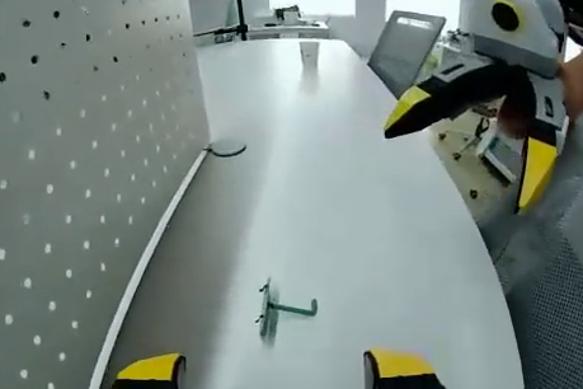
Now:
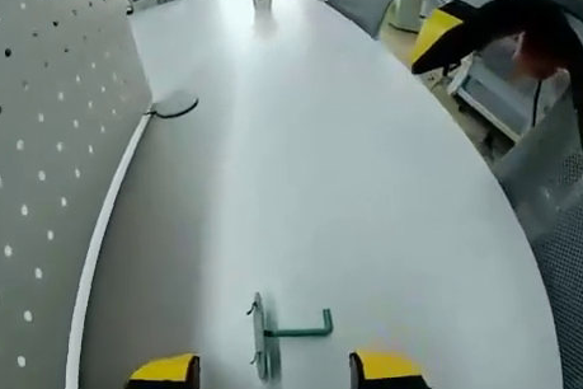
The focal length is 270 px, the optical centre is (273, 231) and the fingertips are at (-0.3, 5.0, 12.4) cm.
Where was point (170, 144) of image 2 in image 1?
[220, 179]
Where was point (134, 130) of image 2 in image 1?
[193, 162]
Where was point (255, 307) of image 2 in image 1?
[266, 287]
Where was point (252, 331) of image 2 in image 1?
[260, 301]
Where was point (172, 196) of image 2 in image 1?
[217, 216]
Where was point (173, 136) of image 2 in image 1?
[223, 173]
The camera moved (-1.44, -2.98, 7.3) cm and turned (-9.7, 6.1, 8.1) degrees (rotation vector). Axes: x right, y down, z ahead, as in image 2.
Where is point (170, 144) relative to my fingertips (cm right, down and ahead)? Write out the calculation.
In image 1: (220, 179)
Lens distortion: too large to triangulate
Depth by eye: about 23.2 cm
Right of the camera: about -9.7 cm
Down from the camera: about -8.2 cm
From the fingertips = (right, down, depth) - fingertips = (-9.7, -8.2, 23.2) - (-0.3, 5.0, 12.4) = (-9.4, -13.2, 10.8) cm
Is that point where the fingertips would close? no
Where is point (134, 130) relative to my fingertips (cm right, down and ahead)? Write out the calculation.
In image 1: (193, 162)
Lens distortion: too large to triangulate
Depth by eye: about 23.2 cm
Right of the camera: about -14.0 cm
Down from the camera: about -10.2 cm
From the fingertips = (right, down, depth) - fingertips = (-14.0, -10.2, 23.2) - (-0.3, 5.0, 12.4) = (-13.7, -15.2, 10.8) cm
Is that point where the fingertips would close? no
